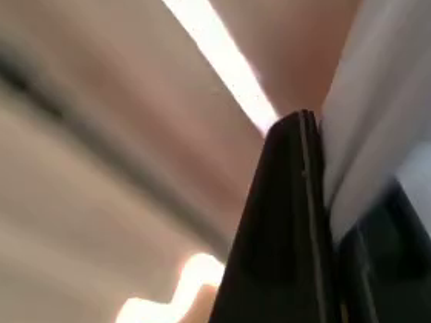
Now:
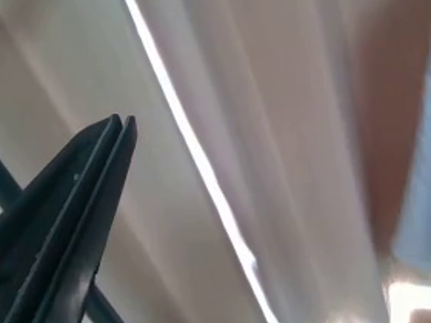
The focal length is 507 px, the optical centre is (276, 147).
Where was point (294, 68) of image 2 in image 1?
out of view
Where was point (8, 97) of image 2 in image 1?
out of view
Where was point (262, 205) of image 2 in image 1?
[253, 22]
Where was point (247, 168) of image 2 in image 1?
out of view
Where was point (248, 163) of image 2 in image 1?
out of view
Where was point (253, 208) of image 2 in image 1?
[244, 26]
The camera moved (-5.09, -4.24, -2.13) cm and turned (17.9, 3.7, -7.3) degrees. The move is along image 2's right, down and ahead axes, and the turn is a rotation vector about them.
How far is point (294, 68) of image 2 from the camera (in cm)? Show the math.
Same point in image 1: out of view, so can't triangulate
Depth ~ 68.1 cm
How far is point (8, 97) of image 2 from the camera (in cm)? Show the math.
Same point in image 1: out of view, so can't triangulate
Depth ~ 50.9 cm
